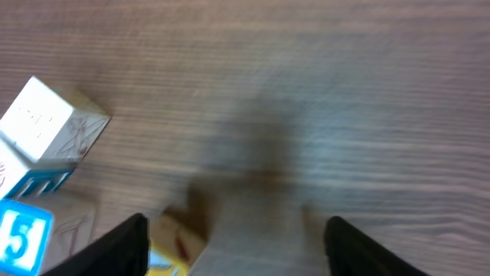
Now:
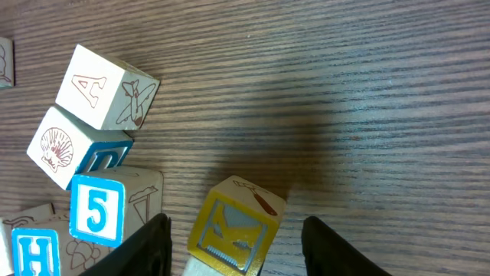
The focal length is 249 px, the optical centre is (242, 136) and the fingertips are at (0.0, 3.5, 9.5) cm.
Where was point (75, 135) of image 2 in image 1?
[11, 161]
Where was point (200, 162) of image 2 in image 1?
[136, 196]
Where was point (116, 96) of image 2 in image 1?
[62, 130]
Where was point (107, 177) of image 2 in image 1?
[38, 205]
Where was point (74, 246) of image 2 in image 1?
out of view
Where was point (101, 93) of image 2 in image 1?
[47, 126]
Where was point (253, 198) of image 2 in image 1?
[172, 242]
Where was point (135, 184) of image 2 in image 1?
[65, 214]
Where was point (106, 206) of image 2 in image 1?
[30, 234]
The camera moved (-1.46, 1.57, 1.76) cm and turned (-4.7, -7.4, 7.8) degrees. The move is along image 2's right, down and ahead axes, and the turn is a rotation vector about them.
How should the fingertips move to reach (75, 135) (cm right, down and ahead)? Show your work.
Same point in image 1: (11, 161)
Lens distortion: small
Without the rotation = (11, 161) rotated by (4.7, 7.4, -7.8) degrees = (70, 165)
Shift in y = 165 - 135 = 30 px
Pixels from centre = 165 - 136 = 29 px
Depth = (focal length * move down - pixels from centre * move ahead) / shift = (249 * 1.57 - 29 * 1.76) / 30 = (390.93 - 51.04) / 30 = 339.89 / 30 = 11.3 cm
Right of the camera = (x - centre x) * depth / focal length = (75 - 242) * 11.3 / 249 = -7.6 cm
Down from the camera = (y - centre y) * depth / focal length = (135 - 136) * 11.3 / 249 = 0.0 cm
Offset = (right, down, depth) - fingertips = (-7.6, 0.0, 11.3) - (0.0, 3.5, 9.5) = (-7.6, -3.5, 1.8) cm
Between the fingers? no
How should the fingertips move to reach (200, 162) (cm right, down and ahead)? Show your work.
Same point in image 1: (136, 196)
Lens distortion: small
Without the rotation = (136, 196) rotated by (4.7, 7.4, -7.8) degrees = (181, 184)
Shift in y = 184 - 162 = 22 px
Pixels from centre = 184 - 136 = 48 px
Depth = (focal length * move down - pixels from centre * move ahead) / shift = (249 * 1.57 - 48 * 1.76) / 22 = (390.93 - 84.48) / 22 = 306.45 / 22 = 13.9 cm
Right of the camera = (x - centre x) * depth / focal length = (200 - 242) * 13.9 / 249 = -2.3 cm
Down from the camera = (y - centre y) * depth / focal length = (162 - 136) * 13.9 / 249 = 1.5 cm
Offset = (right, down, depth) - fingertips = (-2.3, 1.5, 13.9) - (0.0, 3.5, 9.5) = (-2.3, -2.0, 4.4) cm
Between the fingers? no
